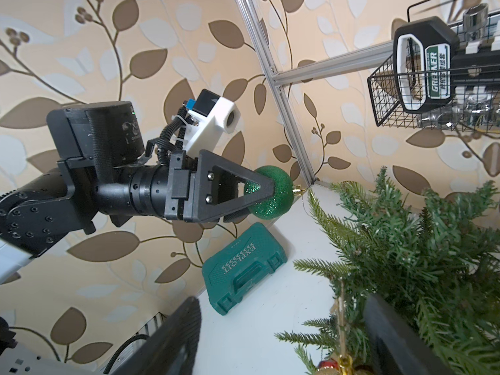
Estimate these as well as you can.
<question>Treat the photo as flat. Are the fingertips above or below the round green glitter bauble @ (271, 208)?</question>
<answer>below</answer>
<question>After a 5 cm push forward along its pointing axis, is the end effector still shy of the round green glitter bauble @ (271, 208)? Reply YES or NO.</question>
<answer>YES</answer>
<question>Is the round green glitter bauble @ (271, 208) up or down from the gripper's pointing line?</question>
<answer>down</answer>
